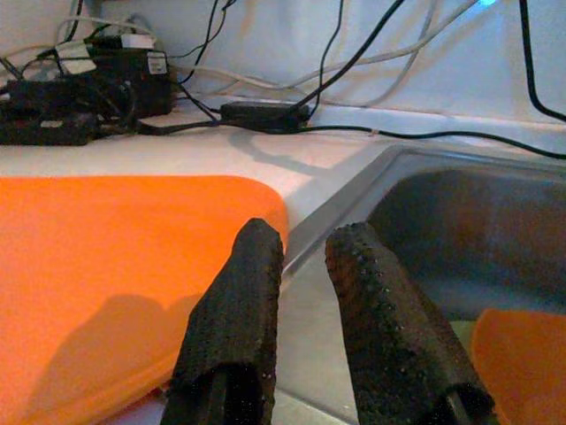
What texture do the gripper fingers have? Bumpy and ridged
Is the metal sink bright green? No, it's grey.
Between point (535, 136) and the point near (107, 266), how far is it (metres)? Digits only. 0.483
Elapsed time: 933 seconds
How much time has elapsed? 933 seconds have elapsed.
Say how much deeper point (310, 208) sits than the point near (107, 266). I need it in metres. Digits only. 0.095
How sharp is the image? The image is somewhat soft and grainy.
